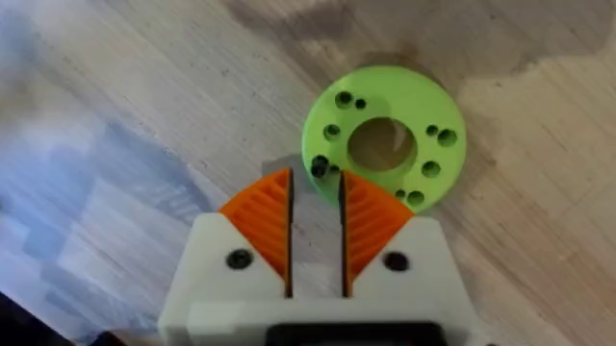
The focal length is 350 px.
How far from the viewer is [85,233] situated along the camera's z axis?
0.265m

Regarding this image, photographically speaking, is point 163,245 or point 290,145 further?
point 163,245

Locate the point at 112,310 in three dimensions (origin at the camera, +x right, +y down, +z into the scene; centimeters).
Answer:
(-16.5, 11.9, 29.1)

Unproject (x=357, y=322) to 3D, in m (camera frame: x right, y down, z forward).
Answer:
(0.014, 0.047, 0.107)

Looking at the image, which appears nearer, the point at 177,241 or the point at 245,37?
the point at 245,37

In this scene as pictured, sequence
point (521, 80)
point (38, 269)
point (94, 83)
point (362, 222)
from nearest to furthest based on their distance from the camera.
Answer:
point (362, 222) → point (521, 80) → point (94, 83) → point (38, 269)

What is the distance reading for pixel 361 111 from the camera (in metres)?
0.187

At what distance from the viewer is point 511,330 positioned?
24.7cm

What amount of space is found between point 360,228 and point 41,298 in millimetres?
295

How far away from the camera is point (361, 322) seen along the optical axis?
4.23 inches

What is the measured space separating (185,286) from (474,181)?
0.559 feet

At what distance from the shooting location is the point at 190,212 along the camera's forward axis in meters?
0.246

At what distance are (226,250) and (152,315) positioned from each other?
191 millimetres

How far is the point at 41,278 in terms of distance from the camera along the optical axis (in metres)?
0.288

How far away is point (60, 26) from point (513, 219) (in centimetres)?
30.0

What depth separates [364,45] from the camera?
0.193m

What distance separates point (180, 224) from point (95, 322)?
5.39 inches

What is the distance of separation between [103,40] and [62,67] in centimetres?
3.6

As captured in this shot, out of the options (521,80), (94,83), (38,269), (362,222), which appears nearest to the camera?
(362,222)

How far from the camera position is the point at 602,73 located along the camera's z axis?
0.183 m

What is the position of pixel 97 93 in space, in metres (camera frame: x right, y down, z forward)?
(-0.136, -0.047, 0.223)

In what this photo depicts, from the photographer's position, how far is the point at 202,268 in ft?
0.446

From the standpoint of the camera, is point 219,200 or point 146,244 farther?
point 146,244
